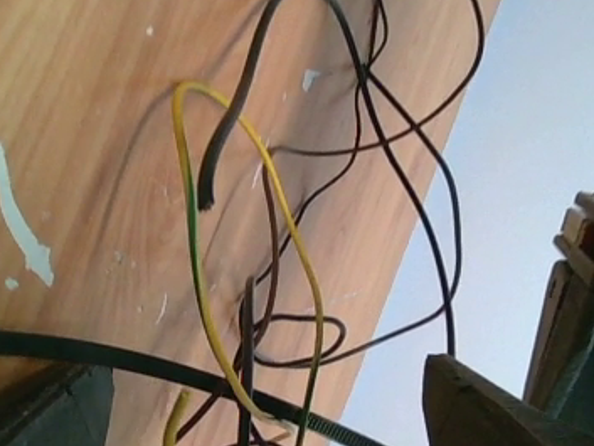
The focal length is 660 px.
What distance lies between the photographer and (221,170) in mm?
185

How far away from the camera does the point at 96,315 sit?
14.5 cm

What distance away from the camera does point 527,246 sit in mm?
692

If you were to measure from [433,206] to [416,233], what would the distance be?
0.114 feet

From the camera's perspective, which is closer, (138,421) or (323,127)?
(138,421)

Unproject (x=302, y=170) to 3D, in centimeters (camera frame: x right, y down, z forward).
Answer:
(0.2, -2.0, 25.6)

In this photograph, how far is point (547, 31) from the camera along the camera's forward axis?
731 millimetres

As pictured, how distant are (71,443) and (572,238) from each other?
0.125 metres

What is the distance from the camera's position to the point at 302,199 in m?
0.269

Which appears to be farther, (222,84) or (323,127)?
(323,127)

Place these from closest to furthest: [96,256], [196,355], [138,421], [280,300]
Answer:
[96,256] → [138,421] → [196,355] → [280,300]

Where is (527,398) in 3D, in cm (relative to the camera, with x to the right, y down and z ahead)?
(5.7, 4.3, 16.1)

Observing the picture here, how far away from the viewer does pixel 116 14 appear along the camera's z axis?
119mm

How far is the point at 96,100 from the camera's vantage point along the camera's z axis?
121 mm

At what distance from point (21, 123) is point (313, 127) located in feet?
0.513

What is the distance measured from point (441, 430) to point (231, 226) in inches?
3.89

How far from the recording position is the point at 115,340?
6.19 inches

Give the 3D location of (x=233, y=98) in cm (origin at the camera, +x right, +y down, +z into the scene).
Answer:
(-1.7, -3.2, 17.1)

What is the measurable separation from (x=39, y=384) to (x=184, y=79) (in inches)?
2.88

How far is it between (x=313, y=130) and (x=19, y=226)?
0.511 ft

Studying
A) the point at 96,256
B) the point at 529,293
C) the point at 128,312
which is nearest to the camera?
the point at 96,256

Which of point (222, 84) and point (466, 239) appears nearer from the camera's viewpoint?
point (222, 84)

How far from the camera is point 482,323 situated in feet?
2.250
